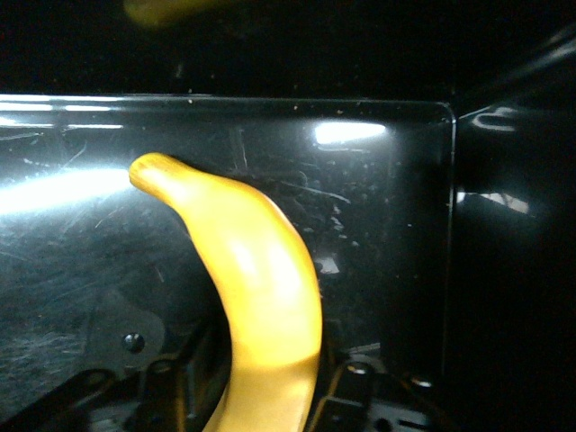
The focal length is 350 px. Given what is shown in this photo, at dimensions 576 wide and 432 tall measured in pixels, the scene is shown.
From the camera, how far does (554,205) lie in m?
0.119

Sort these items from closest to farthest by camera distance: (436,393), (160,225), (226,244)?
(436,393) < (226,244) < (160,225)

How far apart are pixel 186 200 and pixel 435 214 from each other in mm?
114

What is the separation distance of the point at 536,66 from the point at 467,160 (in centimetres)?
4.7

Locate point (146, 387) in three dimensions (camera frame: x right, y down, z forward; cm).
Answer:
(-4.4, 5.2, 10.6)

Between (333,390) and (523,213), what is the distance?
96 millimetres

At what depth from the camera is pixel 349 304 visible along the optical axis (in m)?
0.166

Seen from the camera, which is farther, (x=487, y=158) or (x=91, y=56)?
(x=487, y=158)

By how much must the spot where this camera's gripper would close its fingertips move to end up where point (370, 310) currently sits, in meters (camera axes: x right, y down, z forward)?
(0.049, -0.019, 0.003)

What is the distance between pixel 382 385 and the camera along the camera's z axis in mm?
111

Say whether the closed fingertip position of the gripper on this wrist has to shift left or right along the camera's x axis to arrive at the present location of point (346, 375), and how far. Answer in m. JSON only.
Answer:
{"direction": "right", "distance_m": 0.029}

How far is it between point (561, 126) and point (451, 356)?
11.4cm

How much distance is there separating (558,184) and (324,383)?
0.117 m

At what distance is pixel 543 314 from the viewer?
0.410 feet

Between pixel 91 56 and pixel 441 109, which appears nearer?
pixel 91 56

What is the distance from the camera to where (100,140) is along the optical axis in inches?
5.84

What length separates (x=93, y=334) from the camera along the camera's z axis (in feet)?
0.513

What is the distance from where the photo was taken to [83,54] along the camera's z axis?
110 mm

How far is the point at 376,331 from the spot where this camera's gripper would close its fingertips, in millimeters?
53

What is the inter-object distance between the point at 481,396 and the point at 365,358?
2.88 inches

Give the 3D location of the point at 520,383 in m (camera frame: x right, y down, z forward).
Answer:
(0.090, 0.064, 0.136)

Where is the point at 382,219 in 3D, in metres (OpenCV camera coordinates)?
(0.043, 0.000, 0.164)

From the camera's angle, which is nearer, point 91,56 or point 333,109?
point 91,56

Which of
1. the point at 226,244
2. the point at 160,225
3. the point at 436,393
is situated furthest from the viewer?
the point at 160,225

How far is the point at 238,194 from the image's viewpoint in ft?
0.429

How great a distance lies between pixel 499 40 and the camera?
0.104 m
